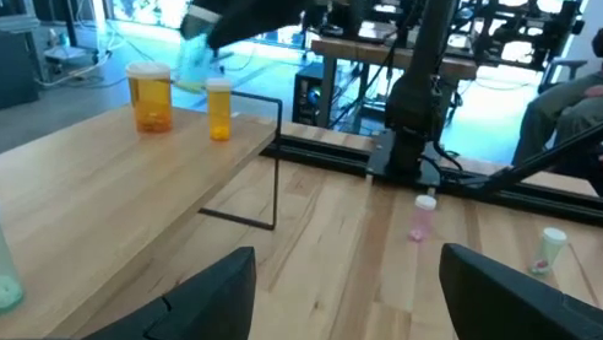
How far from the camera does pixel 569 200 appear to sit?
2.187 ft

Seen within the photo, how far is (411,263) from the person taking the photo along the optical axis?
0.508 meters

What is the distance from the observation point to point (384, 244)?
0.539 meters

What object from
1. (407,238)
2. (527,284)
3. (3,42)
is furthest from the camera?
(3,42)

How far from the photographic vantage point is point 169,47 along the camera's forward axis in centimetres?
439.6

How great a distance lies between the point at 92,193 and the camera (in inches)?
12.71

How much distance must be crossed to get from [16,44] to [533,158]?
3.422 metres

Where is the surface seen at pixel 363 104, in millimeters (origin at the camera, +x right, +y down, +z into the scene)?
(465, -480, 2988)

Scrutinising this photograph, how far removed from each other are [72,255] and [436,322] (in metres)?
0.357

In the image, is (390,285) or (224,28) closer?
(224,28)

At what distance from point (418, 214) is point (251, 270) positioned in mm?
483

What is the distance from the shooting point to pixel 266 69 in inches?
160.77

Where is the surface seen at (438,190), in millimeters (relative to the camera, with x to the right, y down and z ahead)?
(239, 37, 687)

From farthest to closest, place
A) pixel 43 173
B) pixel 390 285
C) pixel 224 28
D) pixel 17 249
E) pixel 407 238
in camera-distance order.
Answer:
pixel 407 238
pixel 390 285
pixel 43 173
pixel 224 28
pixel 17 249

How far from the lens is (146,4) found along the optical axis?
443.0 cm

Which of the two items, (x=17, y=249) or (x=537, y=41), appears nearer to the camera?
(x=17, y=249)

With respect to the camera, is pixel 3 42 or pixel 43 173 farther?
pixel 3 42

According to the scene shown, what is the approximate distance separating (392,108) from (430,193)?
15.6 centimetres

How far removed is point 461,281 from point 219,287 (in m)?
0.055

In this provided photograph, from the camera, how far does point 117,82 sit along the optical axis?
3620 millimetres

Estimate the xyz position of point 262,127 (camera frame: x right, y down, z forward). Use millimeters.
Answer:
(-46, -51, 481)

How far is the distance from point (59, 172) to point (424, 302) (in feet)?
1.297

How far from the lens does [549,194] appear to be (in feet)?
2.214
